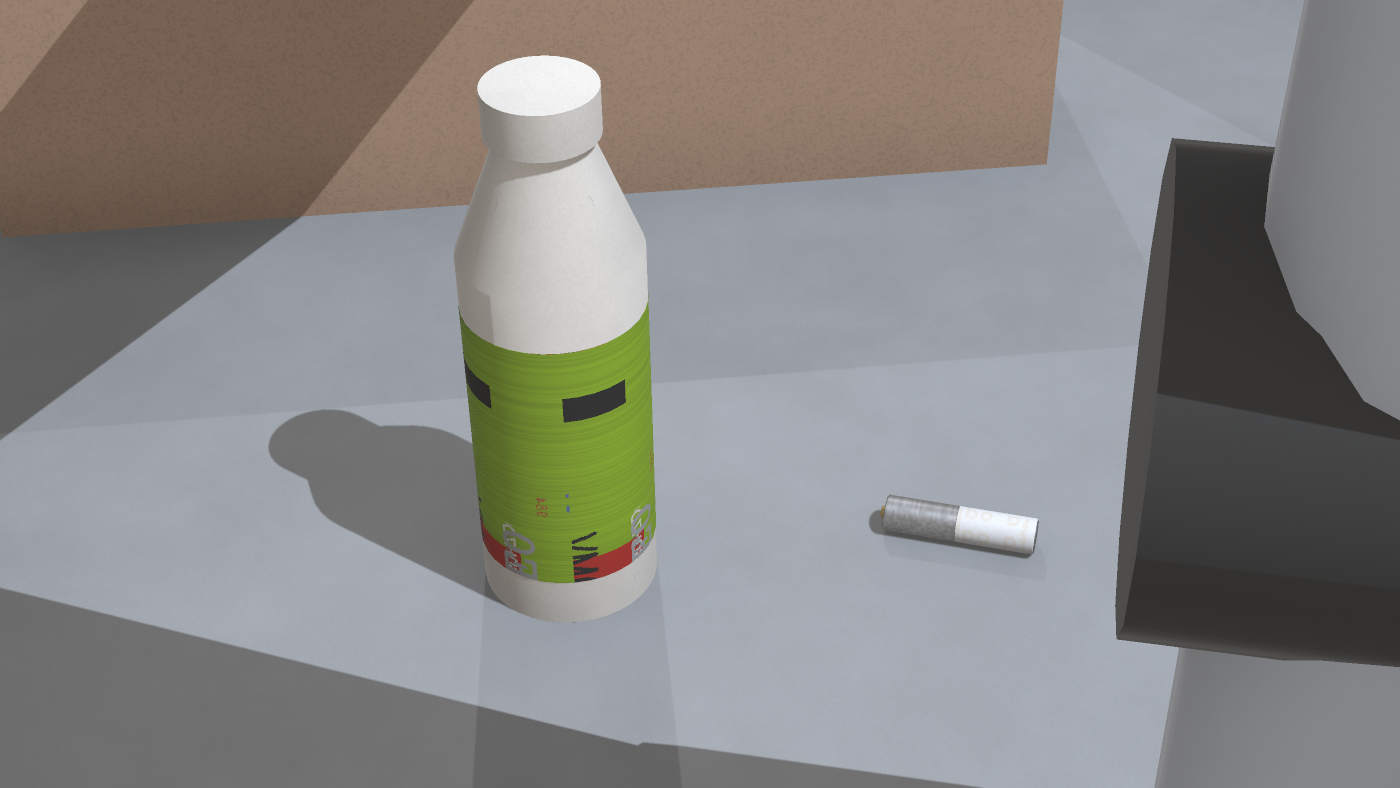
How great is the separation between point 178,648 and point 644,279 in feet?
0.554

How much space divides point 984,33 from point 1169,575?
448 mm

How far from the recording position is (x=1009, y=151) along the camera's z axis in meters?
0.765

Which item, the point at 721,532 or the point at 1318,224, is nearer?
the point at 1318,224

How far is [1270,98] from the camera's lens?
2.649 ft

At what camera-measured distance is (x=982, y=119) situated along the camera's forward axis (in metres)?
0.756

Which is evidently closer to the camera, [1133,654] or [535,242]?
[535,242]

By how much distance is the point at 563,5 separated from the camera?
710mm

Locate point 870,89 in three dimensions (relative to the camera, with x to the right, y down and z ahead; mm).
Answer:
(61, -109, 743)

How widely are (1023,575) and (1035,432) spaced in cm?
6.6

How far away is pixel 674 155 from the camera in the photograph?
75.1 centimetres

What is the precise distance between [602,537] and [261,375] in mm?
166

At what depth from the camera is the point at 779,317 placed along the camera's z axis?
2.280ft

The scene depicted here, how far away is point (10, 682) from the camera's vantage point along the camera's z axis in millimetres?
564

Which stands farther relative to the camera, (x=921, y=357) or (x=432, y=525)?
(x=921, y=357)

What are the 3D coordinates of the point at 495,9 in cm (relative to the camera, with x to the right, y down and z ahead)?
(-7.0, -13.1, 70.8)

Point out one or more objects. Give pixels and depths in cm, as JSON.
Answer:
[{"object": "battery", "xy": [960, 524], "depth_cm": 59.7}]

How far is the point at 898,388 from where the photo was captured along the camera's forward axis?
663mm
